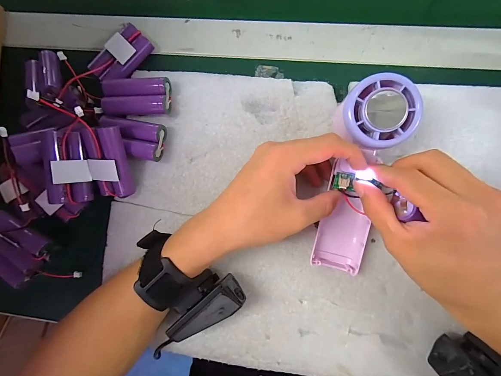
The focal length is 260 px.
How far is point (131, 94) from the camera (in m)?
0.256
